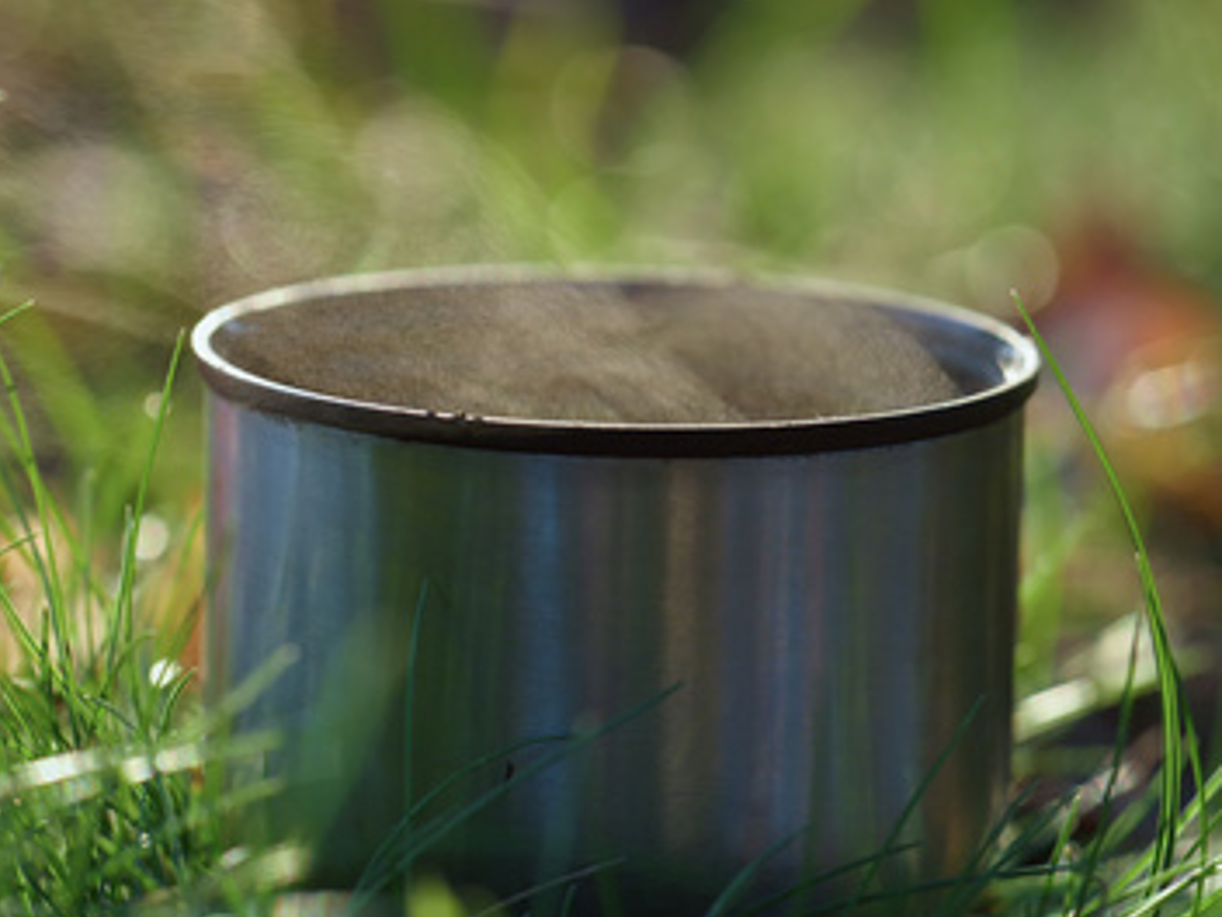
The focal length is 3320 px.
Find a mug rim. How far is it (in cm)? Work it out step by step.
Pixel: (616, 432)
Opposite edges: (199, 362), (1032, 383)
Size in pixels = √((1032 - 199)² + (383 - 362)²) = 833 px
Physical size ≈ 8.0 cm
Distance = focal length · physical size / size in pixels = 3320 · 8.0 / 833 = 31.9 cm
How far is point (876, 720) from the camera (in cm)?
32.3
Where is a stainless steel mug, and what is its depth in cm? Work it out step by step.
Pixel: (619, 581)
Opposite edges: (210, 540), (1008, 616)
Size in pixels = √((1008 - 210)² + (616 - 540)²) = 802 px
Physical size ≈ 7.7 cm
Distance = focal length · physical size / size in pixels = 3320 · 7.7 / 802 = 31.9 cm
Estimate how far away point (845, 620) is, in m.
0.319
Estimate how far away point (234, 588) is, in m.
0.341
